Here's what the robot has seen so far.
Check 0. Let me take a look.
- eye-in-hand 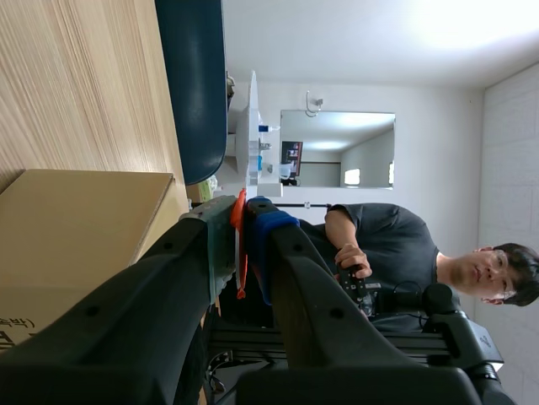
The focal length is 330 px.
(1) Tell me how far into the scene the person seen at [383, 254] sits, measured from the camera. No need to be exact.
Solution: 105 cm
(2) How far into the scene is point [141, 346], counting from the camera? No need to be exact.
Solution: 7 cm
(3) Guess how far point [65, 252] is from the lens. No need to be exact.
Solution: 17 cm
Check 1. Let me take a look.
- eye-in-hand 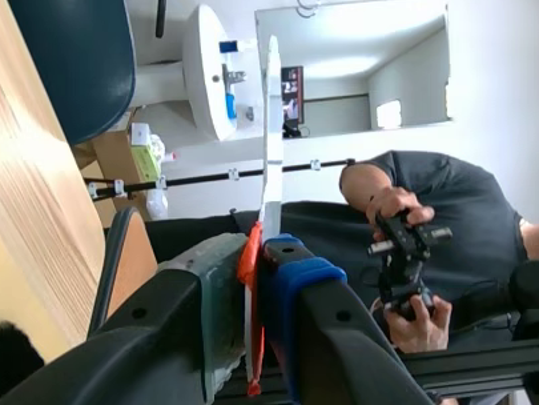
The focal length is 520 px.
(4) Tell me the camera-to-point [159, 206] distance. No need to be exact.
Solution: 216 cm
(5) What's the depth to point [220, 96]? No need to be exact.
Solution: 244 cm
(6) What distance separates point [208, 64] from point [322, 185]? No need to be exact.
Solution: 78 cm
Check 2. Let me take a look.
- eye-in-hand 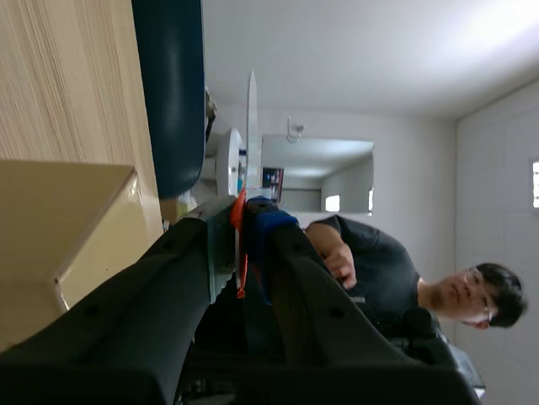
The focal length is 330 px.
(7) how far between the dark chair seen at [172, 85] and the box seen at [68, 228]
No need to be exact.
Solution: 44 cm
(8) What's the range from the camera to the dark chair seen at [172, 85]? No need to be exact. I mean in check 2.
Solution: 53 cm
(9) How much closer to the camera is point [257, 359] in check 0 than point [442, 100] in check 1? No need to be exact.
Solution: 168 cm
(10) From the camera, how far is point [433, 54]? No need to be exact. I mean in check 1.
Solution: 263 cm
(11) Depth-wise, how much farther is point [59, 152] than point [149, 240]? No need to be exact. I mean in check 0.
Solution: 7 cm
